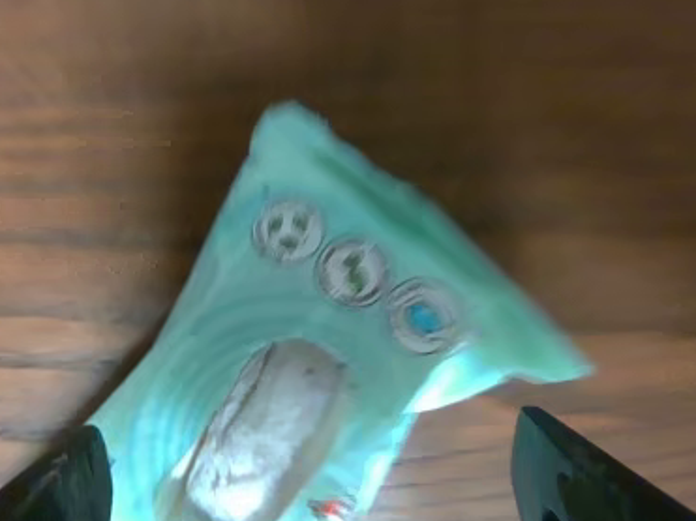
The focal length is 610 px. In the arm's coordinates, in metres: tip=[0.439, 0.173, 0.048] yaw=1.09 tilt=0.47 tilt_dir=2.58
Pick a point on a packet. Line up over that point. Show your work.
Packet: pixel (349, 319)
Where the gripper would land: (290, 425)
Error right in the picture ≈ 0.011 m
Error up in the picture ≈ 0.022 m
Picture right, in the arm's axes = (cos(yaw), sin(yaw)) = (cos(1.09), sin(1.09)) = (0.462, 0.887)
Picture up, in the arm's axes = (-sin(yaw), cos(yaw)) = (-0.887, 0.462)
Move = error right × picture right + error up × picture up = 0.011 × (0.462, 0.887) + 0.022 × (-0.887, 0.462) = (-0.014, 0.020) m
New position = tip + move = (0.439, 0.173) + (-0.014, 0.020) = (0.425, 0.193) m
Length of the move = √((-0.014)² + 0.020²) = 0.024 m
Lined up before the move (within 0.02 m)? 0.024 ≥ 0.02, so no
